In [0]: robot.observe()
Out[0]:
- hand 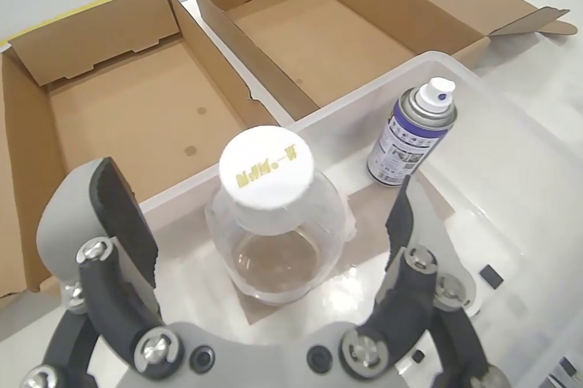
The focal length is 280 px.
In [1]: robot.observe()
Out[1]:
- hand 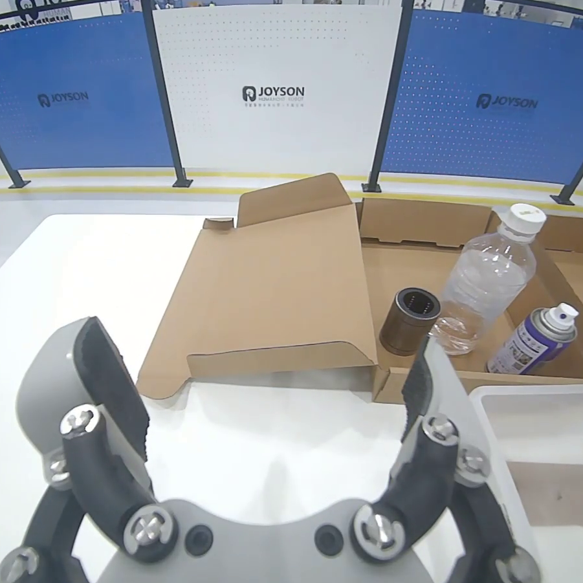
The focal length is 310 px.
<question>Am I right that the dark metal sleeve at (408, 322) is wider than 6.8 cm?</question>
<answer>No.</answer>
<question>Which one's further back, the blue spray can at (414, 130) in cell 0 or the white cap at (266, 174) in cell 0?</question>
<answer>The blue spray can.</answer>
